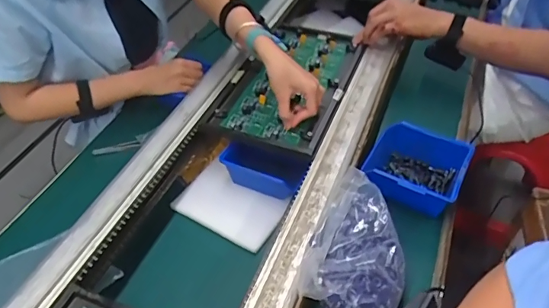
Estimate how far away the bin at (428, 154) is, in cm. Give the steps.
Opposite edges: (373, 147), (461, 184)
Physical span: about 13.6 cm
Apparent span = sqrt((461 - 373)^2 + (184 - 147)^2) = 95 px
Focal length: about 440 px
Depth = focal length * physical span / apparent span = 440 * 13.6 / 95 = 63.0 cm
